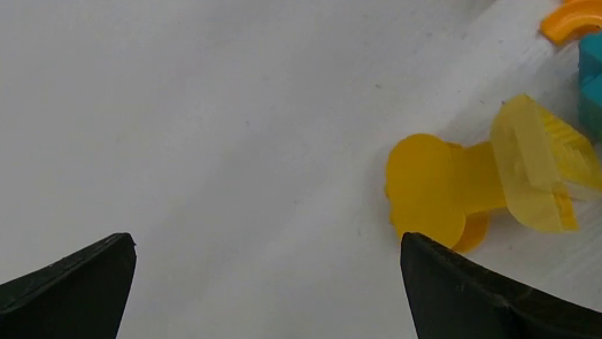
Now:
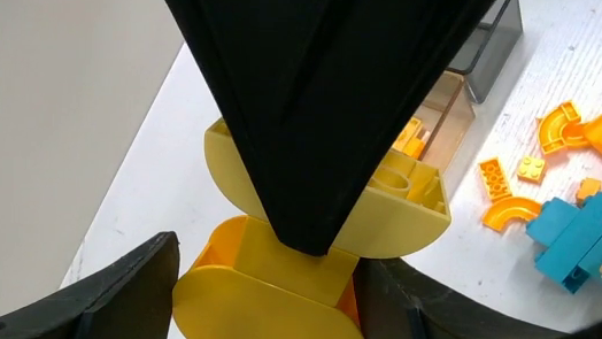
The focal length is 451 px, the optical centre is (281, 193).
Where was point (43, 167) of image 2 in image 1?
out of view
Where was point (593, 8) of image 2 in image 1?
out of view
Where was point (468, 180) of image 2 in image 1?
out of view
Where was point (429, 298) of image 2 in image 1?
on the gripper
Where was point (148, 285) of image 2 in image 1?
on the gripper
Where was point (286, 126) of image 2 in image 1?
moved
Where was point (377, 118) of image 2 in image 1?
moved
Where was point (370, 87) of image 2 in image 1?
moved
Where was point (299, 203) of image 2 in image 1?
moved
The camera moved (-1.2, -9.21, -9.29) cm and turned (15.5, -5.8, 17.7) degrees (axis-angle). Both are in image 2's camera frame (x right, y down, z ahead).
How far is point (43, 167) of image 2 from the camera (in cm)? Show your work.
Match in image 1: out of view, so can't triangulate
Depth ~ 55.0 cm
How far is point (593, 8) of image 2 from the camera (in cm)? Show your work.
Match in image 1: out of view, so can't triangulate
Depth ~ 34.7 cm
